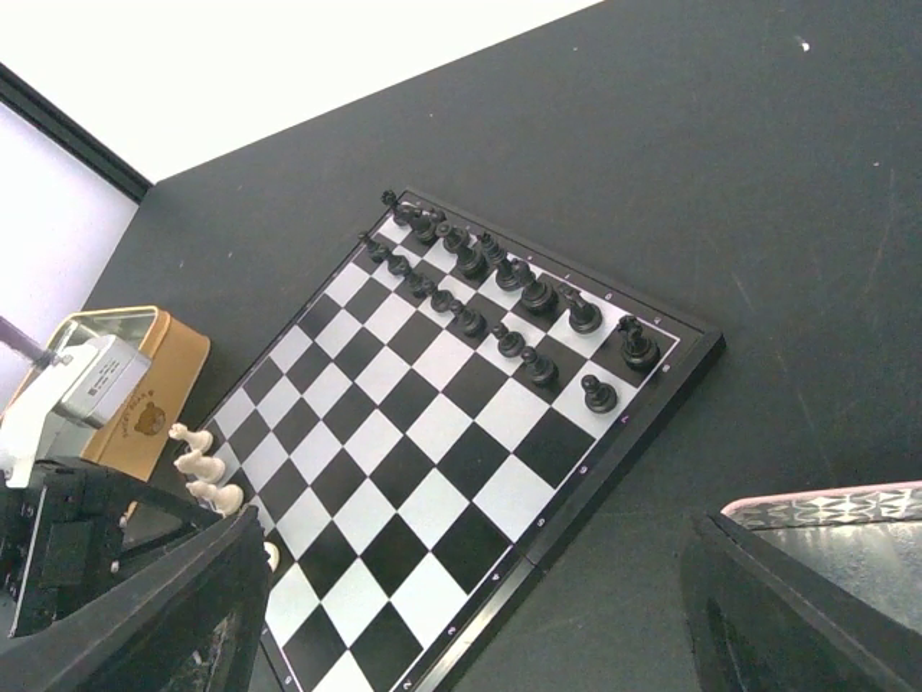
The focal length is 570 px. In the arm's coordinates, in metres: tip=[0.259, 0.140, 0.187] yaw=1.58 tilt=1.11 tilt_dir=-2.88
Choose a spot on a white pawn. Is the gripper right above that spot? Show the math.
White pawn: pixel (225, 498)
Spot straight below the gripper: (671, 652)
Offset right in the picture ≈ -0.254 m
Offset up in the picture ≈ 0.097 m
Picture right, in the arm's axes = (cos(yaw), sin(yaw)) = (cos(1.58), sin(1.58)) = (-0.009, 1.000)
Picture up, in the arm's axes = (-sin(yaw), cos(yaw)) = (-1.000, -0.009)
Move = offset right * picture right + offset up * picture up = -0.254 * (-0.009, 1.000) + 0.097 * (-1.000, -0.009) = (-0.095, -0.255) m
Target = tip + move = (0.259, 0.140) + (-0.095, -0.255) = (0.164, -0.115) m
Length of the move = sqrt((-0.095)^2 + (-0.255)^2) = 0.272 m
Lined up (within 0.02 m)? 0.272 >= 0.02, so no
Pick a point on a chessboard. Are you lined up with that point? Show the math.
Chessboard: pixel (424, 438)
Spot straight below the gripper: (671, 652)
Offset right in the picture ≈ -0.110 m
Offset up in the picture ≈ 0.112 m
Picture right, in the arm's axes = (cos(yaw), sin(yaw)) = (cos(1.58), sin(1.58)) = (-0.009, 1.000)
Picture up, in the arm's axes = (-sin(yaw), cos(yaw)) = (-1.000, -0.009)
Move = offset right * picture right + offset up * picture up = -0.110 * (-0.009, 1.000) + 0.112 * (-1.000, -0.009) = (-0.111, -0.111) m
Target = tip + move = (0.259, 0.140) + (-0.111, -0.111) = (0.148, 0.029) m
Length of the move = sqrt((-0.111)^2 + (-0.111)^2) = 0.157 m
Lined up (within 0.02 m)? 0.157 >= 0.02, so no
